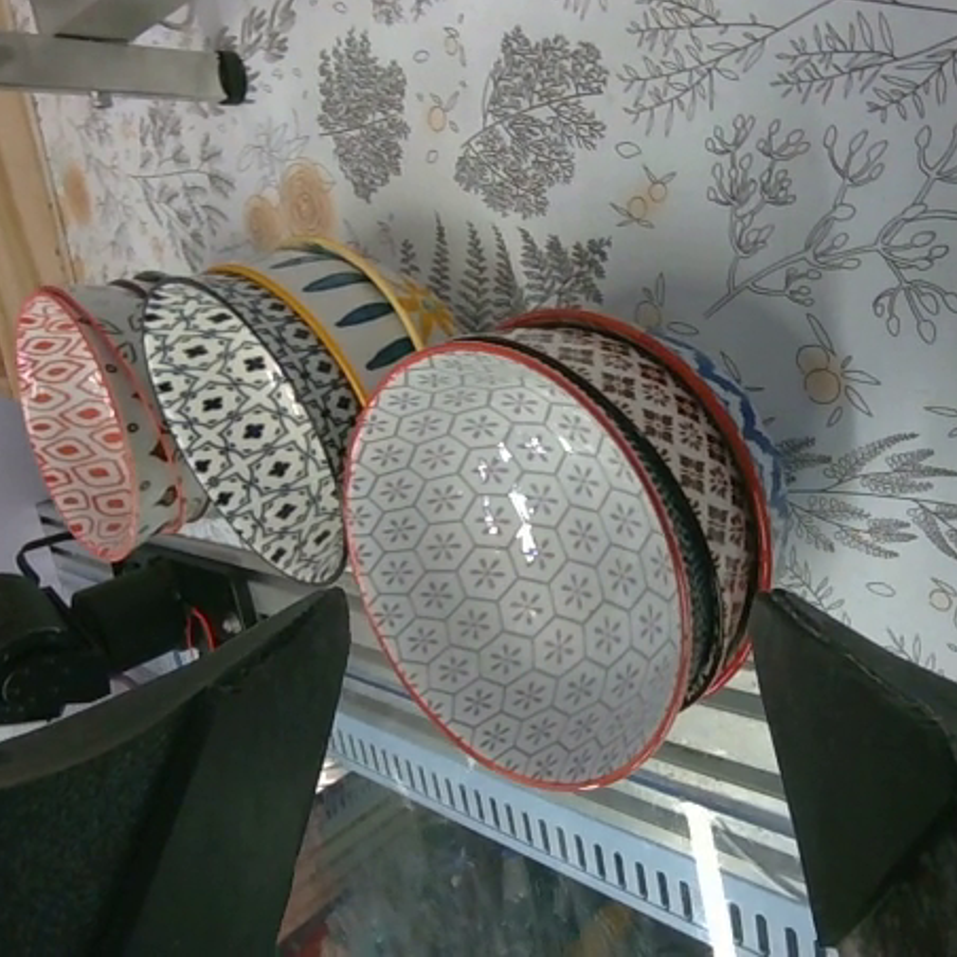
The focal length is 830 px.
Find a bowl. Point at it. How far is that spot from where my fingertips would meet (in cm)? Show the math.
Where the fingertips would meet: at (550, 562), depth ≈ 14.9 cm
Bowl: at (515, 553), depth ≈ 24.8 cm
Ahead = object depth − fingertip depth = 24.8 − 14.9 = 9.9 cm
Right of the fingertips ≈ -1.1 cm
Down from the fingertips ≈ 1.0 cm
Straight-line distance = √(ahead² + right² + down²) = √(9.9² + (-1.1)² + 1.0²) = 10.0 cm
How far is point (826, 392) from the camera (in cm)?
23.6
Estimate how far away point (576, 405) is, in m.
0.182
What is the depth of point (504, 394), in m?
0.225
